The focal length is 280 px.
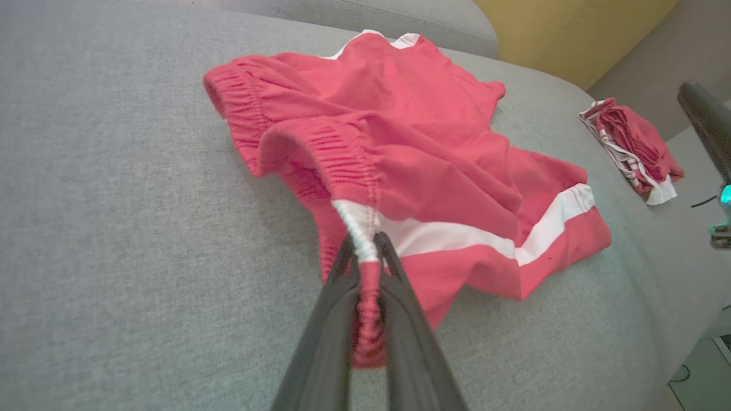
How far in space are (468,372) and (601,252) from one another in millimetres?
200

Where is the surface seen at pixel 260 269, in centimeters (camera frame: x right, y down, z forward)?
(-5.4, 2.7, 14.3)

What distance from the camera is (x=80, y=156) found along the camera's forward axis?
0.14 metres

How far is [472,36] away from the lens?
1.984ft

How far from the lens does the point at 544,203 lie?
237 mm

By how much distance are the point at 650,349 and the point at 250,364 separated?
0.33 m

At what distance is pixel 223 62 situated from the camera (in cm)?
21.5

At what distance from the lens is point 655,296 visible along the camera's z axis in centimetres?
26.8

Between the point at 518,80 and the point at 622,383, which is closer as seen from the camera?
the point at 622,383

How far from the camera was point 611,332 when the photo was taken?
0.723 feet

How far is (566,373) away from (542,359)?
2.4 centimetres

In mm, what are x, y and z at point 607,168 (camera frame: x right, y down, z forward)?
(320, -66, 358)

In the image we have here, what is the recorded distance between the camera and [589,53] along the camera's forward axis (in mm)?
648

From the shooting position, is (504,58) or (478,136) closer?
(478,136)

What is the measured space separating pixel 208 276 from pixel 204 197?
45 millimetres

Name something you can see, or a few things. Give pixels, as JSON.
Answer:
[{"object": "garment", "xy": [428, 154]}]

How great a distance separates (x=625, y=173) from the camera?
14.31 inches

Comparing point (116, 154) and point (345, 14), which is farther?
point (345, 14)
